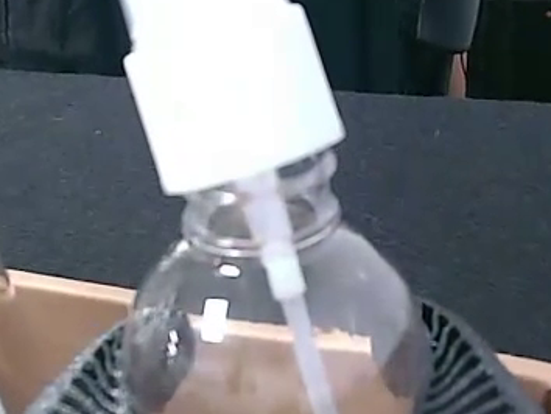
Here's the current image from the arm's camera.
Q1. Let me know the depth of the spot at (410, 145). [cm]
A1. Roughly 30.3 cm.

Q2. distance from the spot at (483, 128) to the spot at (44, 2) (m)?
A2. Estimated: 0.391 m.

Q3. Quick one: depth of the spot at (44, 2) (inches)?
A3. The spot at (44, 2) sits about 22.1 in away.

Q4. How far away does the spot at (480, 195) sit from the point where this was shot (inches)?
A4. Close to 10.6 in.

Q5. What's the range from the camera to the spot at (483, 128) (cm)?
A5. Approximately 30.7 cm.

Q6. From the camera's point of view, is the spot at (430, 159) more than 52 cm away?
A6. No

